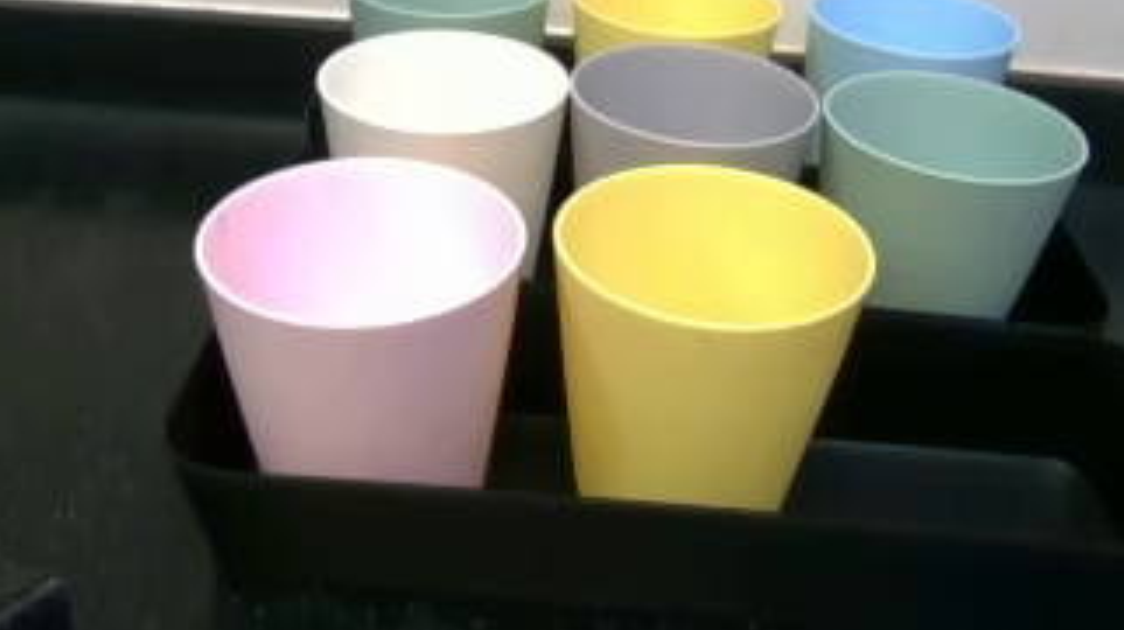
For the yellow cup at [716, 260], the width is 2.6 inches.
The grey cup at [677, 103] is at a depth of 14.6 inches.
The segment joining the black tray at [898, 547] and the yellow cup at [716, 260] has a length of 3.4 inches.
